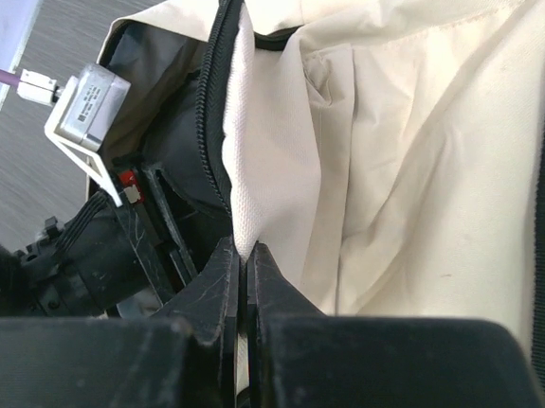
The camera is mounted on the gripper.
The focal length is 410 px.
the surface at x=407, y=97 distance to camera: 28.9 centimetres.
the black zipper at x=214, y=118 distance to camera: 13.3 centimetres.
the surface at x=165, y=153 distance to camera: 23.8 centimetres.
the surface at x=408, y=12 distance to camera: 28.1 centimetres.
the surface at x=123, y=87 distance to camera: 21.6 centimetres.
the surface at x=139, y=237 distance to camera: 22.7 centimetres.
